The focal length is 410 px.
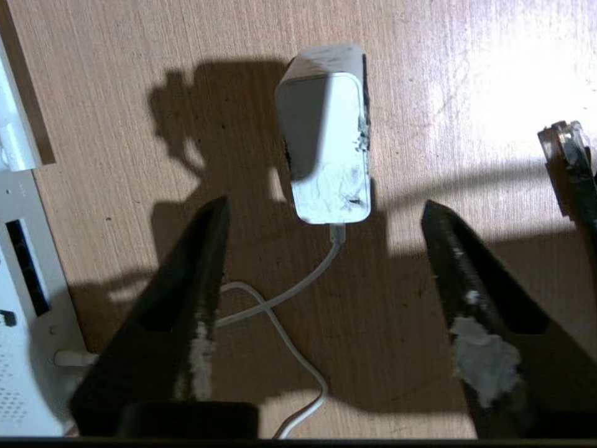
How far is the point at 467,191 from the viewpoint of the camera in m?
0.20

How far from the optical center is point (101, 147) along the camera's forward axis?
0.735 feet

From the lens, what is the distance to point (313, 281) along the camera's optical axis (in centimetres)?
22.8

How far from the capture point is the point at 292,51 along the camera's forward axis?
0.19 m

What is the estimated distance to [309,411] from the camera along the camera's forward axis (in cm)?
25.6

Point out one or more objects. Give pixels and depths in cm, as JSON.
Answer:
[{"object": "adapter", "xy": [329, 133], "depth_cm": 14.3}]

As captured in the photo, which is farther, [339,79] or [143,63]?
[143,63]

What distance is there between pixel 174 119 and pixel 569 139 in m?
0.19

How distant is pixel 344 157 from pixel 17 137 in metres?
0.18

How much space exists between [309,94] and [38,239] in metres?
0.20

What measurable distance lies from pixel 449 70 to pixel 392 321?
135 millimetres

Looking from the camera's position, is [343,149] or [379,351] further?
[379,351]

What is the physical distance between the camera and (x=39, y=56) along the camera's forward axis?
215 millimetres

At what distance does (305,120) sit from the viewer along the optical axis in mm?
143

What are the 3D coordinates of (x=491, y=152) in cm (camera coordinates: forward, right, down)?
(19.6, 9.3, -3.5)

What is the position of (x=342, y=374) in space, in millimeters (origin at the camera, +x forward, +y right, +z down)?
(247, 27, 93)

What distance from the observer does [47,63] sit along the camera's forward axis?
0.705 feet
